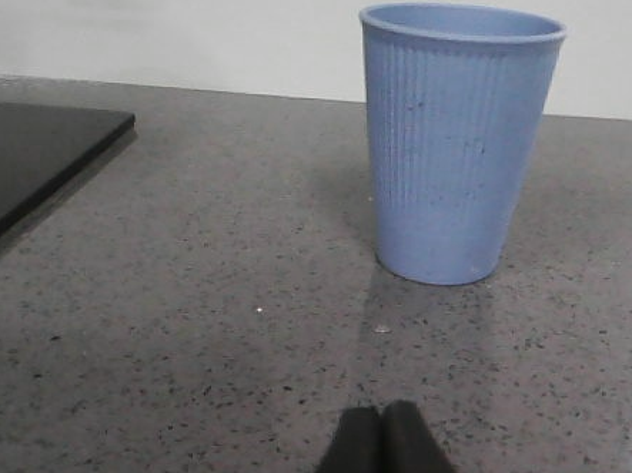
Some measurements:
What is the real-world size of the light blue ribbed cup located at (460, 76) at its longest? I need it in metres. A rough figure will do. 0.12m
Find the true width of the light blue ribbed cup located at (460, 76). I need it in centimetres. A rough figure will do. 6cm
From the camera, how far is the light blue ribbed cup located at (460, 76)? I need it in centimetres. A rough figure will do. 25cm
